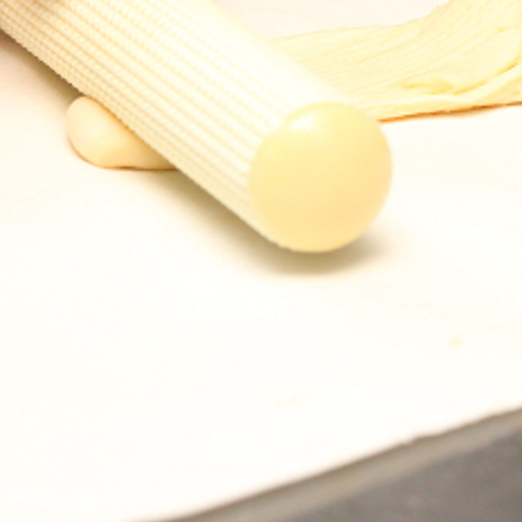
| the rolling pin end cap at (320,178) width (real) | 3.5 centimeters |
| measured depth of the rolling pin end cap at (320,178) | 47.2 centimeters |
| the pale yellow dough at (496,39) / the rolling pin end cap at (320,178) distance | 10.3 centimeters |
